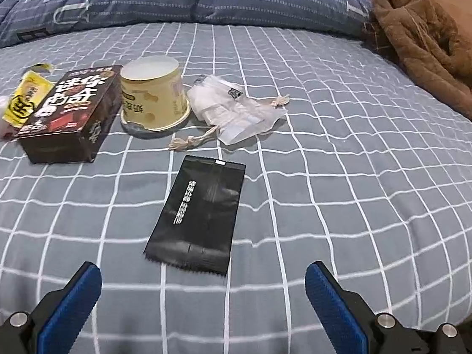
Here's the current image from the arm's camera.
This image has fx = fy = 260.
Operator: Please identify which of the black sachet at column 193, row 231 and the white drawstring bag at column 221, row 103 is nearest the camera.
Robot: the black sachet
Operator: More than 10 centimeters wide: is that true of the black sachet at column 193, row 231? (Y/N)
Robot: N
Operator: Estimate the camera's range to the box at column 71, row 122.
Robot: roughly 9.0 inches
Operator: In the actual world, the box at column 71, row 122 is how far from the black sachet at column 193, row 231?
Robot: roughly 6.5 inches
